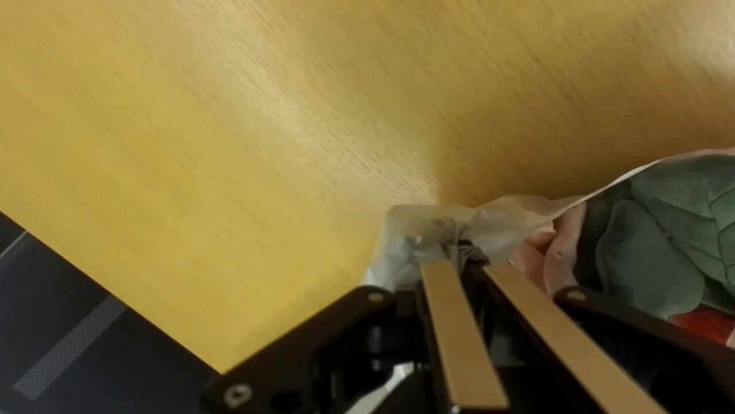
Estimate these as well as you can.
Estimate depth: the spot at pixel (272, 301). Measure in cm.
49 cm.
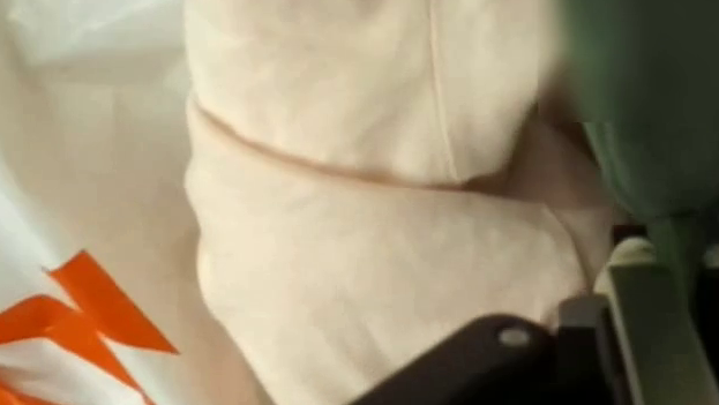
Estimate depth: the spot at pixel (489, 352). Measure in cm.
11 cm.
